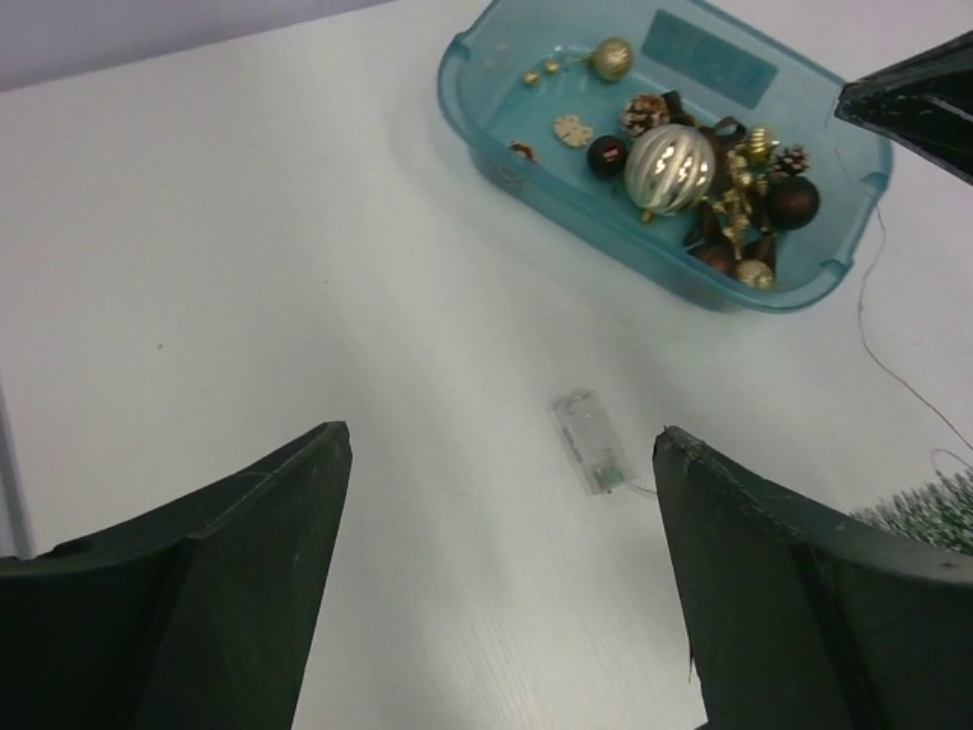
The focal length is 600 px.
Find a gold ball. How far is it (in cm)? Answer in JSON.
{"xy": [613, 60], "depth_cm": 56.8}
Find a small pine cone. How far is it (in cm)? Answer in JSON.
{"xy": [646, 113], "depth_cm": 54.1}
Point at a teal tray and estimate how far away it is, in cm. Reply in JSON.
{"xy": [727, 69], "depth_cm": 55.1}
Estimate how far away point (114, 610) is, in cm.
6.0
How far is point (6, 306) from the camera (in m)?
0.469
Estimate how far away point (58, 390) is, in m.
0.453
